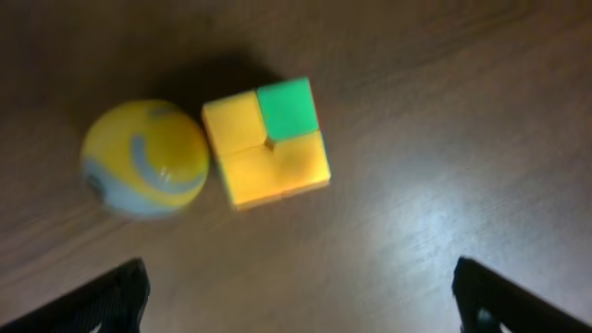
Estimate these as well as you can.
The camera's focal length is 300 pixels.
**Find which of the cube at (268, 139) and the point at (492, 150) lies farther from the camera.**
The point at (492, 150)

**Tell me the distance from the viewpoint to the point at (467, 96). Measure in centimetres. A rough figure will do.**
20 centimetres

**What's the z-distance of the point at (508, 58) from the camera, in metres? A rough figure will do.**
0.19 metres

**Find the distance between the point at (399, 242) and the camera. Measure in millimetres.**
209 millimetres

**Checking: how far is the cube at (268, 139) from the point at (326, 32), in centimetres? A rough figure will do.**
9 centimetres

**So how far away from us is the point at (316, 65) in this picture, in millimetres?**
183 millimetres

